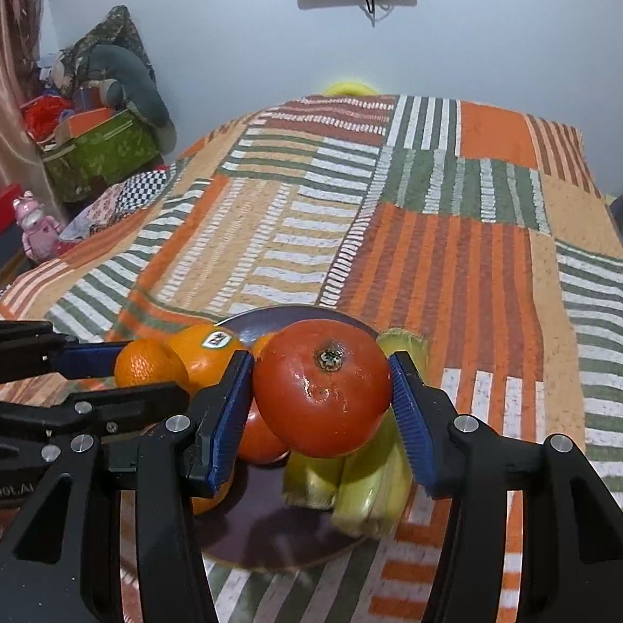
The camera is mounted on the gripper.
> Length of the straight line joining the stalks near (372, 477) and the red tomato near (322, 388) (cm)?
about 6.9 centimetres
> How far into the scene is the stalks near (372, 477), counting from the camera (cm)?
about 12.8 centimetres
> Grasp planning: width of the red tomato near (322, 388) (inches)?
about 1.8 inches
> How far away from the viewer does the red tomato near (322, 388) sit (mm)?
about 95 millimetres
